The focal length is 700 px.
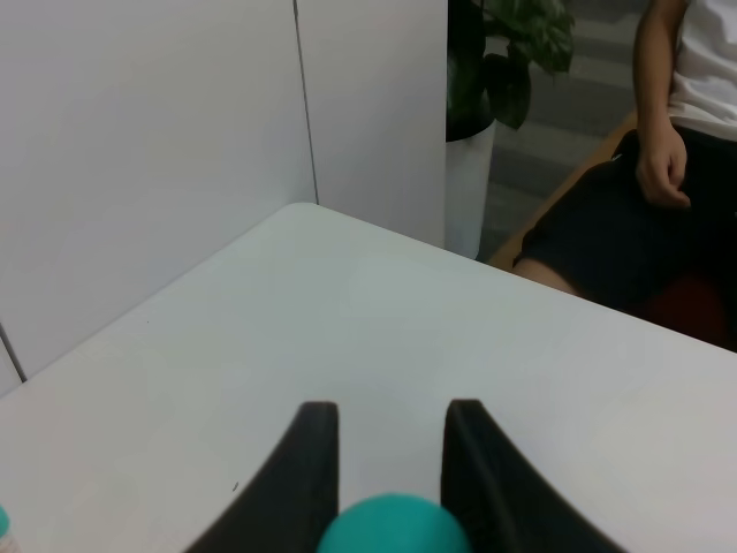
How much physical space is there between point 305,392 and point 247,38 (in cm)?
33.0

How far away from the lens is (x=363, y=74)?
82.3 centimetres

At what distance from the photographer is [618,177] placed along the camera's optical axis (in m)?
0.958

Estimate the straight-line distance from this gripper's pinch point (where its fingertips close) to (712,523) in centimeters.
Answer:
40.9

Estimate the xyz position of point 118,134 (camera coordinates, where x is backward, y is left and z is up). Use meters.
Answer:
(-0.561, 0.205, 0.116)

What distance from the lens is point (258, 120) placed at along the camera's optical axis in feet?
2.278

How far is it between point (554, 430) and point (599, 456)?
36mm

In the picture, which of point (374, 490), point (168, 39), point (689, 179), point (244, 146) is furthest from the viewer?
point (689, 179)

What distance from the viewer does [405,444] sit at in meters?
0.508

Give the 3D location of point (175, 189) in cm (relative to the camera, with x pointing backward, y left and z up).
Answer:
(-63.3, 18.0, 8.2)

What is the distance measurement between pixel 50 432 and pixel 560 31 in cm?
131.0

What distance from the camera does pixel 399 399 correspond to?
544mm

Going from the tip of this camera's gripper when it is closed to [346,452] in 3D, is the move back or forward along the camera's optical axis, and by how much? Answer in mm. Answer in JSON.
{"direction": "back", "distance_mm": 23}

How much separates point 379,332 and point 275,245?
173 mm

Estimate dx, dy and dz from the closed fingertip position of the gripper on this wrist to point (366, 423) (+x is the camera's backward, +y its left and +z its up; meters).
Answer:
(-0.399, 0.009, -0.077)

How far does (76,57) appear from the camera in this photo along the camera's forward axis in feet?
1.668

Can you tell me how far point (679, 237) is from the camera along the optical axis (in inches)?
35.90

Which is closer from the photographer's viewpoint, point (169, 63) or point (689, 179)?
point (169, 63)

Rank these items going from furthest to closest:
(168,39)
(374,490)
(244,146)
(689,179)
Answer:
(689,179) > (244,146) > (168,39) > (374,490)

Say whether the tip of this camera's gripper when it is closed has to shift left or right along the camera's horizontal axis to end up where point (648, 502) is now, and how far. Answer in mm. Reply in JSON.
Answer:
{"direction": "right", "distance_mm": 177}

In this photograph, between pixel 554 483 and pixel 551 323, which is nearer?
pixel 554 483

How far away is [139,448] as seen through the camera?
512mm

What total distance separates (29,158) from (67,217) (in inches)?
2.28

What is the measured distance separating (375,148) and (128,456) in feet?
1.728

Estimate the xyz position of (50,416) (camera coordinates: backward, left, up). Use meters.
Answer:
(-0.540, 0.249, -0.104)

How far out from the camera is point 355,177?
0.885 m

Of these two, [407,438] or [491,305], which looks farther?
[491,305]
